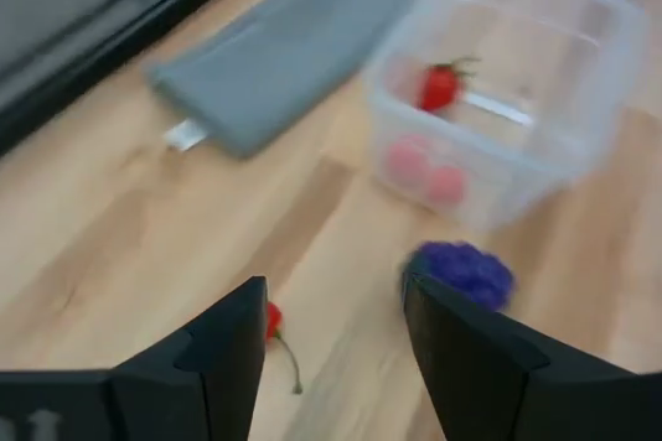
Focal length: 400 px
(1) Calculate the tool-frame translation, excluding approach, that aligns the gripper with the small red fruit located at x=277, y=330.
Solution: left: 0.8 inches, down: 3.1 inches
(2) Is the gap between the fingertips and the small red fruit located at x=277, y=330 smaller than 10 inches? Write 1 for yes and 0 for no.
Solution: 1
